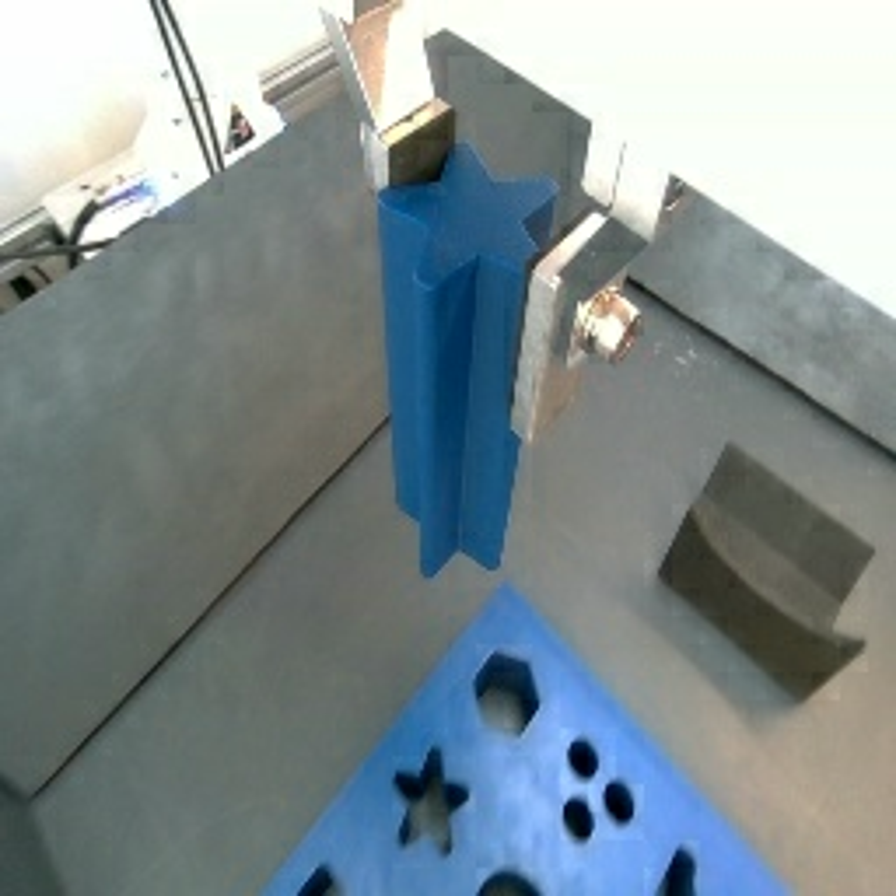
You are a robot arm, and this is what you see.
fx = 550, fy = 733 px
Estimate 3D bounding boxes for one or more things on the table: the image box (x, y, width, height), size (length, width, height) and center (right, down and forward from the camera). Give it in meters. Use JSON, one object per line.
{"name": "dark gray curved block", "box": [662, 444, 213, 252], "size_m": [0.119, 0.111, 0.064], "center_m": [0.250, 0.063, 0.426]}

